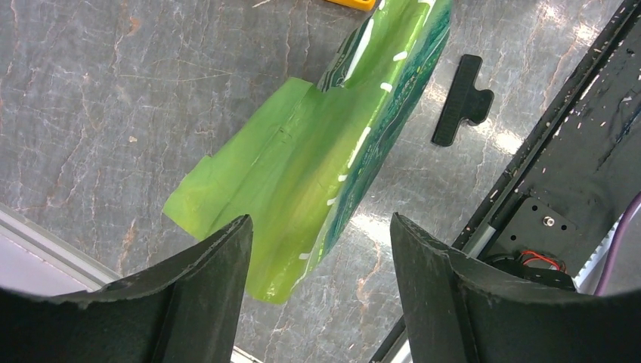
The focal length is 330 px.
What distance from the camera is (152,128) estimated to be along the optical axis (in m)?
0.370

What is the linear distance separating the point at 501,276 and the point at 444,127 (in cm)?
29.9

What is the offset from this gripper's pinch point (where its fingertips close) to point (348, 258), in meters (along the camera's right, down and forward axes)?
(0.028, 0.070, 0.231)

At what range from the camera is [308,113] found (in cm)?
20.2

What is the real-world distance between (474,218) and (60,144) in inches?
19.07

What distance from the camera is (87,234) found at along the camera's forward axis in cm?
38.4

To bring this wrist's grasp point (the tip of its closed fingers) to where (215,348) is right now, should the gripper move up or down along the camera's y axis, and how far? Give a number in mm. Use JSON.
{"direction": "down", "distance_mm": 32}

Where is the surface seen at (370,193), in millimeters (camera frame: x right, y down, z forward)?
(50, 13, 372)

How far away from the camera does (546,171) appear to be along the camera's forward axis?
0.364 m

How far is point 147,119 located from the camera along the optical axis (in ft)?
1.210

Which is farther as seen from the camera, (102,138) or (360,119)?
(102,138)

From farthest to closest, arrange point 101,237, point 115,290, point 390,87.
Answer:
point 101,237, point 390,87, point 115,290

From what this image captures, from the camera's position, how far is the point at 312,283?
384mm

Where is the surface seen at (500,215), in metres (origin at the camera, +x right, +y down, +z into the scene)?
(0.199, 0.038, 0.371)

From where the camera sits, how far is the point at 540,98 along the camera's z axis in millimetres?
358

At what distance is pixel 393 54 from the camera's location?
0.158 meters

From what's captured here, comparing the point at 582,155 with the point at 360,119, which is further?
the point at 582,155

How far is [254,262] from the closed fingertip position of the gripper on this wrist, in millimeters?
42

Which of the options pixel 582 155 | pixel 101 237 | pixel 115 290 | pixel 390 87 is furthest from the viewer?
pixel 101 237

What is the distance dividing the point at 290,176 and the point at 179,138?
0.245 meters

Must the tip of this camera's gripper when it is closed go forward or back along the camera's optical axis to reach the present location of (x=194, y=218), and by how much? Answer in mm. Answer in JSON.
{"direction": "forward", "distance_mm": 50}

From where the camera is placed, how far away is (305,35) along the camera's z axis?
1.170 feet

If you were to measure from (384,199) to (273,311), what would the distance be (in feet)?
0.614

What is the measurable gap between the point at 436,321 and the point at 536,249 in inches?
13.52

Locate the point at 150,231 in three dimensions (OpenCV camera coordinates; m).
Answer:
(-0.207, 0.058, 0.382)

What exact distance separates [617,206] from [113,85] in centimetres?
58.4

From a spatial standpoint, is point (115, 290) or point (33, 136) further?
point (33, 136)
